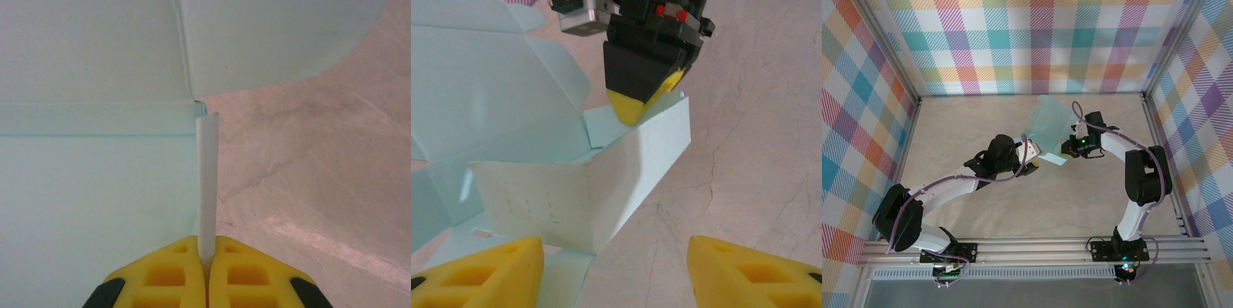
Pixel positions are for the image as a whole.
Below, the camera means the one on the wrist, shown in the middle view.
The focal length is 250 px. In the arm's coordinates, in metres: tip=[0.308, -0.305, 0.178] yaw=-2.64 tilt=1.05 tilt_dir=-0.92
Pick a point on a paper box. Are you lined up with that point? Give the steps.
Paper box: pixel (571, 193)
Spot straight below the gripper: (660, 288)
Offset right in the picture: about -0.014 m
Offset up in the picture: about 0.019 m
Picture right, in the arm's axes = (cos(yaw), sin(yaw)) = (cos(-2.64), sin(-2.64)) = (-0.877, -0.481)
Picture up, in the arm's axes = (-sin(yaw), cos(yaw)) = (0.481, -0.877)
Move = offset right * picture right + offset up * picture up = -0.014 * (-0.877, -0.481) + 0.019 * (0.481, -0.877) = (0.021, -0.010) m
Goal = tip + move = (0.308, -0.305) + (0.021, -0.010) = (0.329, -0.315) m
Distance to move = sqrt(0.021^2 + (-0.010)^2) = 0.023 m
Lined up (within 0.02 m)? 0.023 >= 0.02, so no
